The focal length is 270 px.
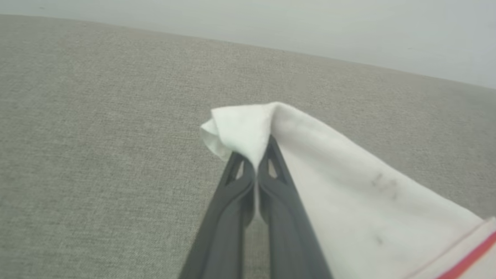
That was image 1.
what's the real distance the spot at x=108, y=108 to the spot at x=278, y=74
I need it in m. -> around 0.181 m
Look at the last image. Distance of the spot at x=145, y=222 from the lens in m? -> around 0.168 m
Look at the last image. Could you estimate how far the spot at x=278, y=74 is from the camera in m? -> around 0.318 m
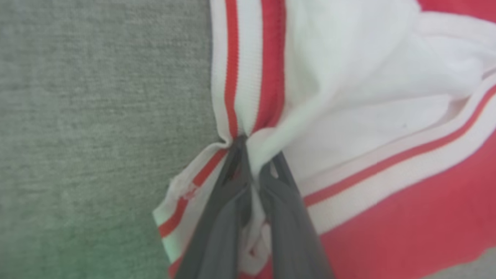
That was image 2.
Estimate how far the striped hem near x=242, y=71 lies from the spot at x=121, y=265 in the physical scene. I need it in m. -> around 0.074 m
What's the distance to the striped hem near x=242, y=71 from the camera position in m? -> around 0.088 m
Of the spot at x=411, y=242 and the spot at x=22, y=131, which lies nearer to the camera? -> the spot at x=22, y=131
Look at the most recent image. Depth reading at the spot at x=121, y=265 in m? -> around 0.092 m
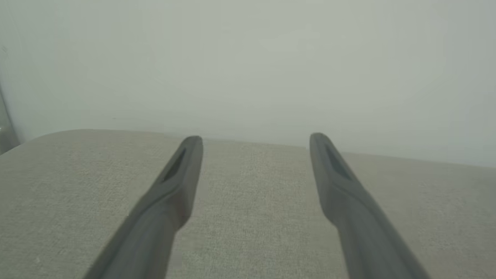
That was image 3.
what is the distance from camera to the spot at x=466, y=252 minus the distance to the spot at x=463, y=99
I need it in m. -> around -0.297 m
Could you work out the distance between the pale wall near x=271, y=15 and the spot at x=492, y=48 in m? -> around 0.466 m
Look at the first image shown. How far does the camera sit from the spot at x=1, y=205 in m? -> around 0.165 m
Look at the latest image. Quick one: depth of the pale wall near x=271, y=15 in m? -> around 0.528 m
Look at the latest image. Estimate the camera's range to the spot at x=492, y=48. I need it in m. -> around 0.504 m
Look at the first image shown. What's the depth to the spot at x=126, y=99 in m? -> around 0.246 m
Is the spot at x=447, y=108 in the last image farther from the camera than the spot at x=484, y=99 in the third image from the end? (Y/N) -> Y
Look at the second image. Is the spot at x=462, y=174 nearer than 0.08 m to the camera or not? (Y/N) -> N
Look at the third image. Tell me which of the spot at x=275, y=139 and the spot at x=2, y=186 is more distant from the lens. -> the spot at x=275, y=139
